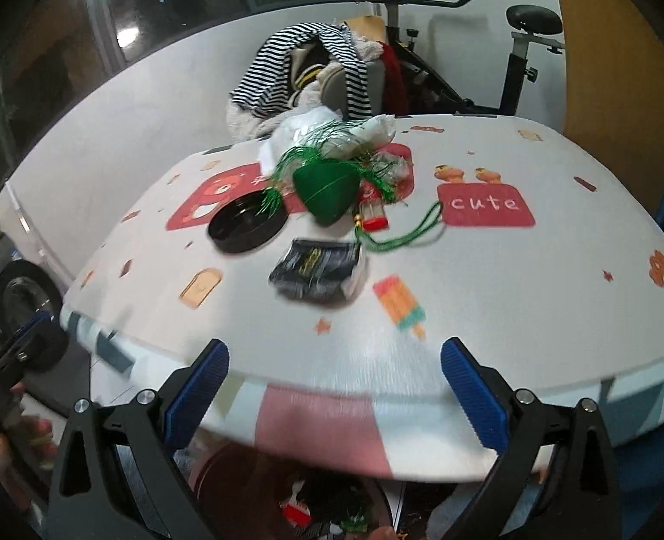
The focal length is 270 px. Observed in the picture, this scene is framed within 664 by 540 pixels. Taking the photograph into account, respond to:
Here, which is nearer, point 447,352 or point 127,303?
point 447,352

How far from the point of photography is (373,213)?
23.1 centimetres

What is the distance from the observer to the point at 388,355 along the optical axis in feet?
0.489

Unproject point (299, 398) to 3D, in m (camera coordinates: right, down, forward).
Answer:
(-0.019, 0.077, 0.145)

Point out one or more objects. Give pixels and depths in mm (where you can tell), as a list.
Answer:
- black round lid (245,225)
- small red charm (374,214): 231 mm
- green pouch (327,194): 218 mm
- dark wrapper (318,268): 191 mm
- table (529,293): 145 mm
- brown trash bin (232,479)

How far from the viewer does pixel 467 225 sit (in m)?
0.205

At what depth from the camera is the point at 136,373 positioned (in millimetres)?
186

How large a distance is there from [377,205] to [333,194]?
0.150ft

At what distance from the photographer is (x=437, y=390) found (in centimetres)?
12.6

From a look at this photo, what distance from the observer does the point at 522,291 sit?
14.8cm

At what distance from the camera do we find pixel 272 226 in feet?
0.842

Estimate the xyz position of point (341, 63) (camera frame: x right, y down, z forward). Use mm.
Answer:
(25, -589, 589)

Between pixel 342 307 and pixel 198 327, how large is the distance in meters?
0.125

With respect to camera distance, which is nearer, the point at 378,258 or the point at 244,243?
the point at 378,258

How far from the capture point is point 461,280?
6.68 inches

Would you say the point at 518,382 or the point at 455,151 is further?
the point at 455,151

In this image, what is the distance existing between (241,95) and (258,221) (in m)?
0.838

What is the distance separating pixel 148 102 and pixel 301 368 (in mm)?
1217
